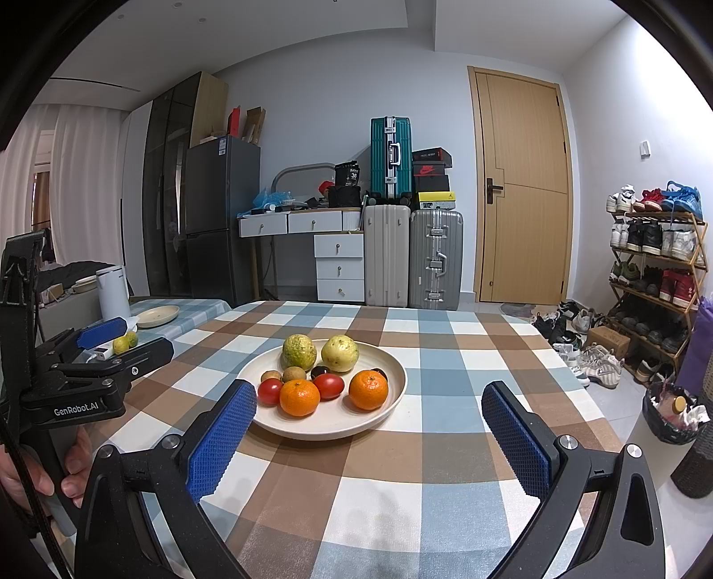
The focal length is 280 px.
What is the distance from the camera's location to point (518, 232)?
2.148m

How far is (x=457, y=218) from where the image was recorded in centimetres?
174.1

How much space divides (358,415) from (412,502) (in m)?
0.121

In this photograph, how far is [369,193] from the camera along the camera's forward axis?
6.163ft

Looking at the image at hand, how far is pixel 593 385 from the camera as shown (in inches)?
37.35

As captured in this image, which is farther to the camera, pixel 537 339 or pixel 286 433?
pixel 537 339

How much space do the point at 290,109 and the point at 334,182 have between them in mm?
1015

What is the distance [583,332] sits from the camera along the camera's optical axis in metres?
1.518

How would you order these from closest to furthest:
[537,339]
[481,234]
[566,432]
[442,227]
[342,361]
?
1. [566,432]
2. [342,361]
3. [537,339]
4. [442,227]
5. [481,234]

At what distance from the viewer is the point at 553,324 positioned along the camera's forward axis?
4.806ft

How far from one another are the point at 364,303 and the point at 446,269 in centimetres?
65.2

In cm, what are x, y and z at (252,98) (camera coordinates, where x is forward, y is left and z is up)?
(205.7, 123.6, 221.6)

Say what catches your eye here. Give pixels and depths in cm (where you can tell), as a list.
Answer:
- bumpy green fruit (299, 350): 34.8 cm
- yellow-green guava (341, 354): 34.4 cm
- cream plate (395, 391)

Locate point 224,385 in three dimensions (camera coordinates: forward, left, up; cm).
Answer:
(32.5, 19.7, -10.5)

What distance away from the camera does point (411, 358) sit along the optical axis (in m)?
0.410

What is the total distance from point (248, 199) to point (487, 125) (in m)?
2.254

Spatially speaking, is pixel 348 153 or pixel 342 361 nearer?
pixel 342 361

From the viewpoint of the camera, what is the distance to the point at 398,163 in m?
1.787
